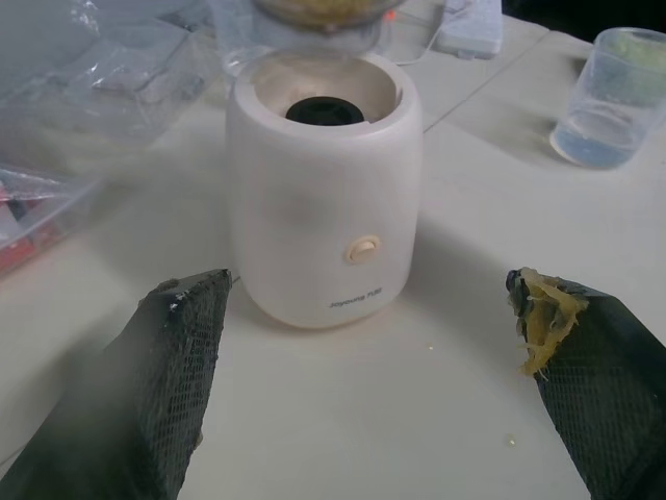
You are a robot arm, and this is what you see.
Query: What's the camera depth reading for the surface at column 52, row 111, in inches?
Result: Its depth is about 15.4 inches.
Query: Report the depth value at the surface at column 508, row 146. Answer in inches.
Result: I'd estimate 18.0 inches.
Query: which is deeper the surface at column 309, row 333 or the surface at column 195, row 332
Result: Probably the surface at column 309, row 333.
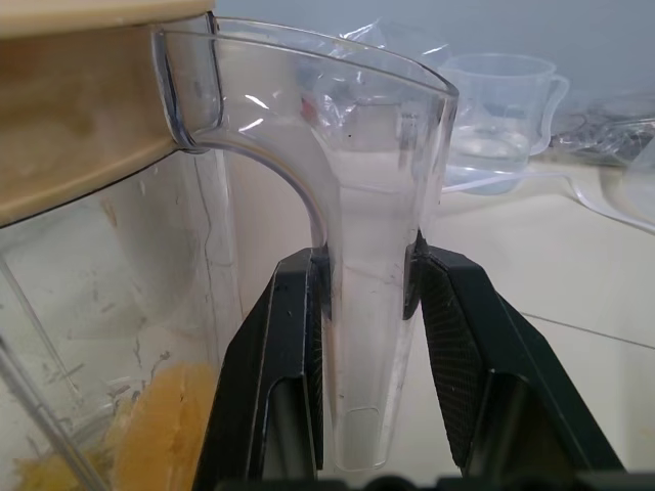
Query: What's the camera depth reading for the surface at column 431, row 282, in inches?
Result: Its depth is about 3.2 inches.
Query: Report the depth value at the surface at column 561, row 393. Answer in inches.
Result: I'd estimate 2.3 inches.
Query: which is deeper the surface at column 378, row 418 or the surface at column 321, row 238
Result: Probably the surface at column 378, row 418.
